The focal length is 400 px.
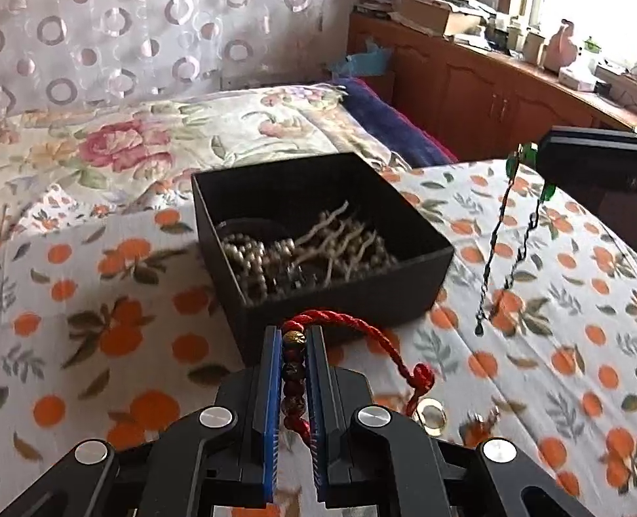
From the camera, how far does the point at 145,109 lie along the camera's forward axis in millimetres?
1146

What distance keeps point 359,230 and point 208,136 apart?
881mm

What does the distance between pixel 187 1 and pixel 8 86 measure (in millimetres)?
994

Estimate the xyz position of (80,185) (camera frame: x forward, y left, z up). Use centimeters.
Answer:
(81.3, 55.5, 16.7)

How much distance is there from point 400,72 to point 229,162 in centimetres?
129.5

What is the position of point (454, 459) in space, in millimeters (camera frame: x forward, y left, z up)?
(77, -30, -44)

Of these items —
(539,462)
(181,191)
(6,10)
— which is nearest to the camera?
(539,462)

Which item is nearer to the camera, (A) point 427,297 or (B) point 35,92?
(A) point 427,297

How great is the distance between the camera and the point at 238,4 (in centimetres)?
171.2

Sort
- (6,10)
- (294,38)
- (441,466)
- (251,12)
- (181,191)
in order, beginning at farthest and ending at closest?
(294,38), (251,12), (6,10), (181,191), (441,466)

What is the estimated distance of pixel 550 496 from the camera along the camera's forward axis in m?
0.055

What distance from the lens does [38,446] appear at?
15.8 centimetres

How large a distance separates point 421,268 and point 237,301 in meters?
0.102

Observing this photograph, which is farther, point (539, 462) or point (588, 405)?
point (588, 405)

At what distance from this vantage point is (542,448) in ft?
0.621

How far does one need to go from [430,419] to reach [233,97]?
1246mm

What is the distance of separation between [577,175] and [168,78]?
208.7 cm

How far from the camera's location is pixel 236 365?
0.221 m

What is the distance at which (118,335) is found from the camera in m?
0.224

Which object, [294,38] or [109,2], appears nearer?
[109,2]

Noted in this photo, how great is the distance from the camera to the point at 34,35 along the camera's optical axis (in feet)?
4.340

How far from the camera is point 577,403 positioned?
21.2 cm

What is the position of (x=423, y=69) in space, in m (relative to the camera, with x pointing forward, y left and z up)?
(1.690, -0.499, 0.870)
